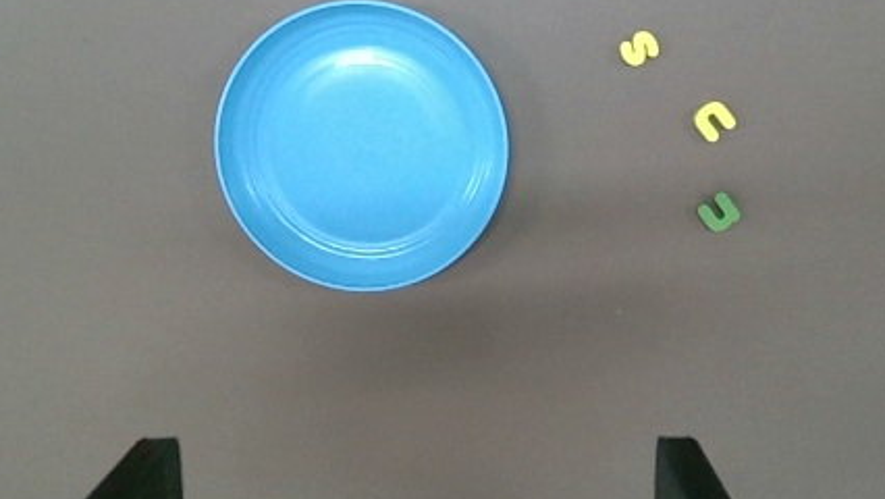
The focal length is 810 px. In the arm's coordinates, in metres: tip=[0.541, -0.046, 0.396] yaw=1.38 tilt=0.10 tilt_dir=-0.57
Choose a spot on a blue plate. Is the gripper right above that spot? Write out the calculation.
Blue plate: pixel (362, 121)
Spot straight below the gripper: (477, 139)
Offset right in the picture ~ -0.080 m
Offset up in the picture ~ 0.013 m
Picture right, in the arm's axes = (cos(yaw), sin(yaw)) = (cos(1.38), sin(1.38)) = (0.190, 0.982)
Picture up, in the arm's axes = (-sin(yaw), cos(yaw)) = (-0.982, 0.190)
Move = offset right * picture right + offset up * picture up = -0.080 * (0.190, 0.982) + 0.013 * (-0.982, 0.190) = (-0.028, -0.076) m
New position = tip + move = (0.541, -0.046) + (-0.028, -0.076) = (0.513, -0.122) m
Distance to move = sqrt((-0.028)**2 + (-0.076)**2) = 0.081 m
Lined up (within 0.02 m)? 0.081 >= 0.02, so no
